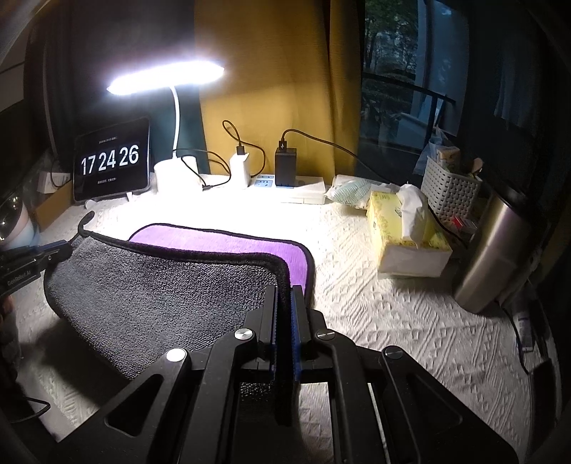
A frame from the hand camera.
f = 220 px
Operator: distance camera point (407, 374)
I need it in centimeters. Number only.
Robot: 5.1
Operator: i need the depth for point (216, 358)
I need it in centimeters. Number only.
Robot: 6.1
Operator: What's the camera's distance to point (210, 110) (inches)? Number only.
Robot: 15.3
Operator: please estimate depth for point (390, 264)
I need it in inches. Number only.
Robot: 9.2
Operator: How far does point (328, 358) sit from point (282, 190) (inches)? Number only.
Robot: 14.1
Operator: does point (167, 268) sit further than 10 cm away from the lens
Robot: Yes
